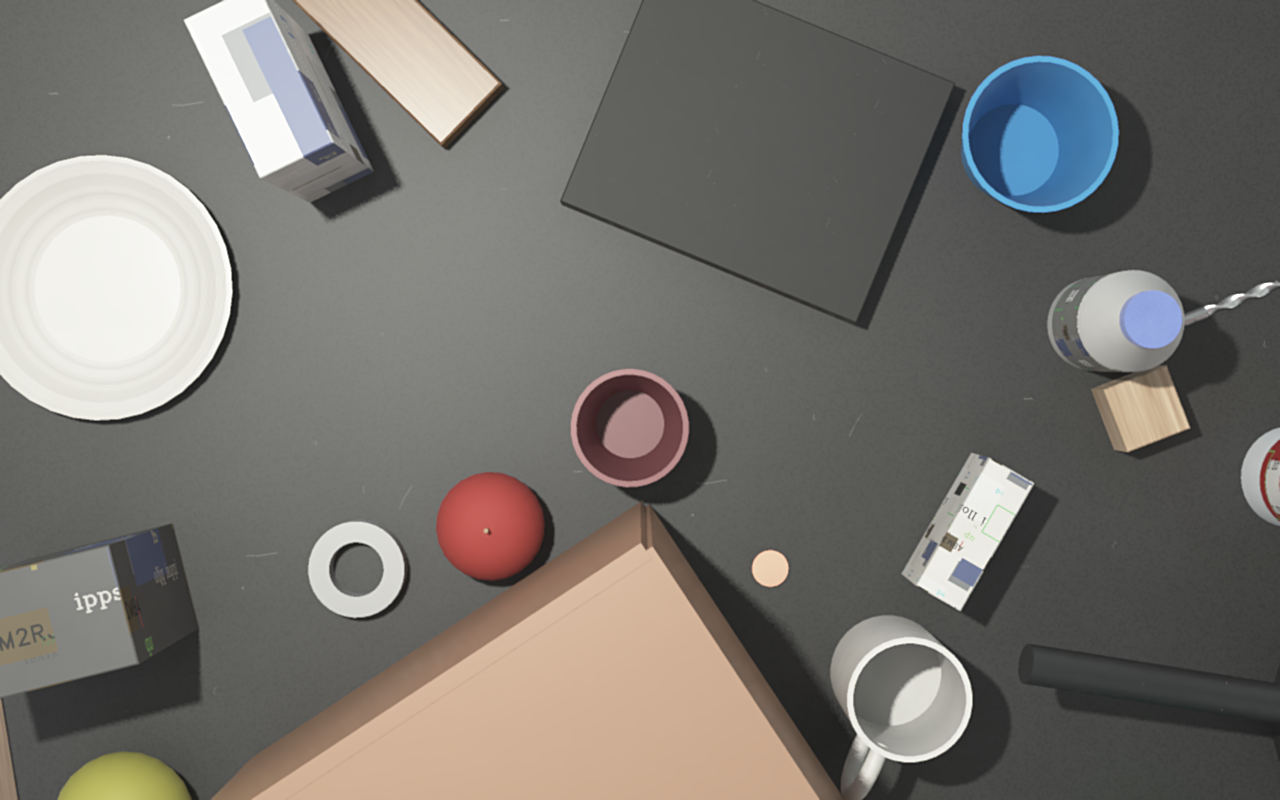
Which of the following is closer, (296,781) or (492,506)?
(296,781)

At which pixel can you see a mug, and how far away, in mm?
(896, 697), 1351 mm

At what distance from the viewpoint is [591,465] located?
127.1 centimetres

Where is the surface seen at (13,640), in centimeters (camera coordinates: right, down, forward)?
(-32.5, 12.5, 119.0)

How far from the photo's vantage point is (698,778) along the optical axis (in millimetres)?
1043

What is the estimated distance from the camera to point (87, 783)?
4.245 feet

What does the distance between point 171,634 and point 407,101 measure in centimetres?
33.1

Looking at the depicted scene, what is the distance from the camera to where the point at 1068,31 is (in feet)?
4.425

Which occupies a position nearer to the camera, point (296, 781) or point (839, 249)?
point (296, 781)

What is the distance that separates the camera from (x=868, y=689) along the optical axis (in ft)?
4.432

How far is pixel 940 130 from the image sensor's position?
4.428 ft

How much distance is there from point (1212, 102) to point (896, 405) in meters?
0.257

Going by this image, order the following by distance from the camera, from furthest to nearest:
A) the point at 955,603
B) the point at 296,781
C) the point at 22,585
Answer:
the point at 955,603, the point at 22,585, the point at 296,781

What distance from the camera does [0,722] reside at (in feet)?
6.612

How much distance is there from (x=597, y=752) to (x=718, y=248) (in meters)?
0.375

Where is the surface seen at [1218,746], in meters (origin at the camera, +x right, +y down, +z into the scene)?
(0.341, 0.204, 1.355)

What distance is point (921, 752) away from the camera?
1253mm

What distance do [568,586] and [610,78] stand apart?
36.9 centimetres
